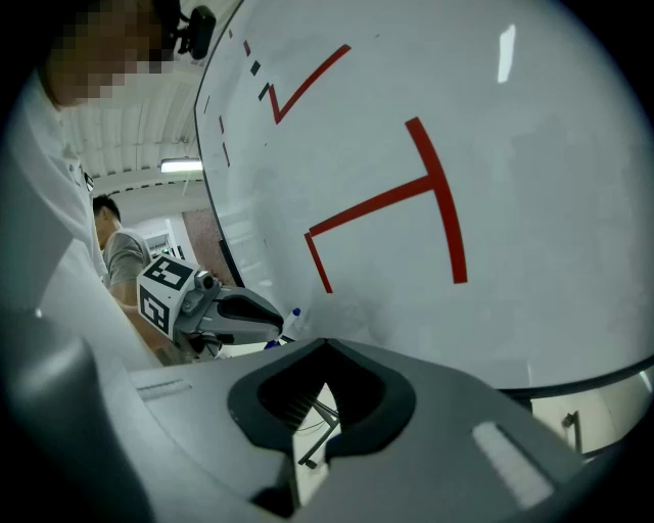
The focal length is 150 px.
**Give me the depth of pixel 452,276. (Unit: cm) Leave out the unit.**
9.9

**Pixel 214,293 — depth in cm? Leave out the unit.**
19.3

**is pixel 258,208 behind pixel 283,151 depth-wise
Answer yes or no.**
Yes

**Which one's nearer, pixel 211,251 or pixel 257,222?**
pixel 257,222

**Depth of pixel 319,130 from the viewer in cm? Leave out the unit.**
12.0

